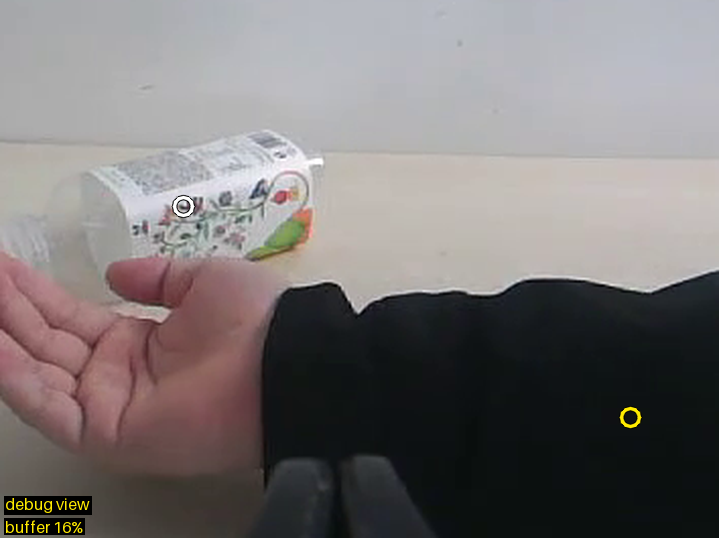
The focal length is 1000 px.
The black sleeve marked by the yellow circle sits 18.9 centimeters from the gripper's fingertips.
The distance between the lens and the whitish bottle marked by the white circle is 49.0 centimeters.
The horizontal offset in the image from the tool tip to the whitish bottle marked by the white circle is 6.5 centimeters to the left.
